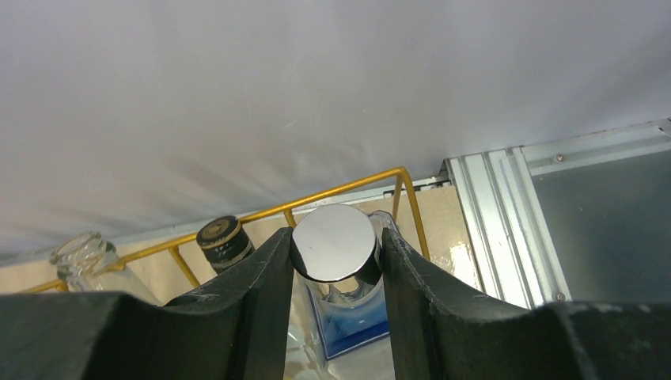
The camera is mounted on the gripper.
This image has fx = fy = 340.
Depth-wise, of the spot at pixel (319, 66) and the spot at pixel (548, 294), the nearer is the spot at pixel (319, 66).
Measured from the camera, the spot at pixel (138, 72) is 8.6 inches away.
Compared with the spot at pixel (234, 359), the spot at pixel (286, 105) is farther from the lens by 8.1 inches.
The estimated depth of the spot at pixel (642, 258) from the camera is 14.8 inches.
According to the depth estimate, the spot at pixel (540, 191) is 16.2 inches from the camera.
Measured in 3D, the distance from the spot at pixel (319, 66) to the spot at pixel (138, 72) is 4.6 inches.
